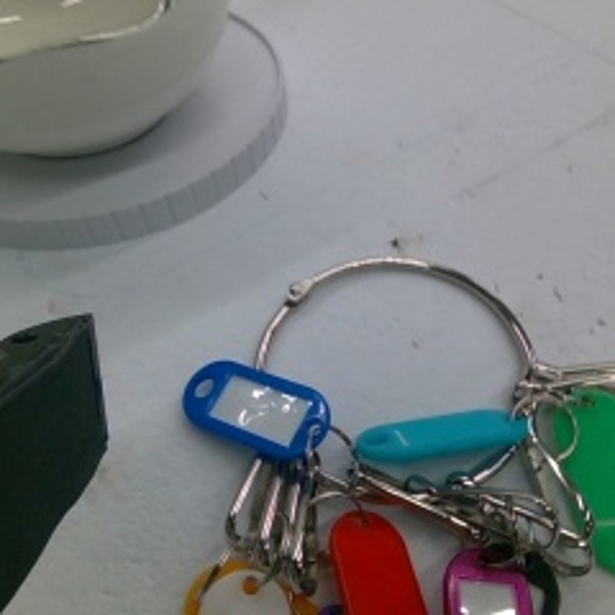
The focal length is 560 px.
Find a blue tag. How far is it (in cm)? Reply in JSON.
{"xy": [249, 406], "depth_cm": 15.9}
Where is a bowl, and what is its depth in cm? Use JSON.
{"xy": [47, 78], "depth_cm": 16.3}
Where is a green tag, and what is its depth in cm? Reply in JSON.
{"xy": [613, 477], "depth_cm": 14.6}
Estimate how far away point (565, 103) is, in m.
0.255
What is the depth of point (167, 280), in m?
0.198
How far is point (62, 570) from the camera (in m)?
0.143
